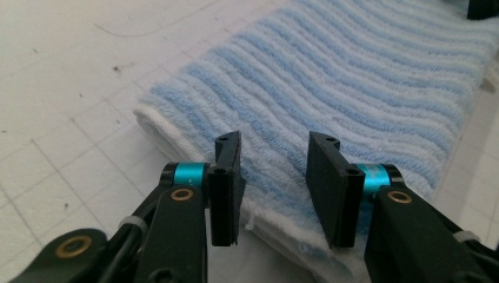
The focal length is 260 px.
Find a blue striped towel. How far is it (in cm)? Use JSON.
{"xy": [360, 71], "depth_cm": 15.8}
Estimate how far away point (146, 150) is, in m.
0.129
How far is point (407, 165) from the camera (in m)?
0.101
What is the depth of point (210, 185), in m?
0.071
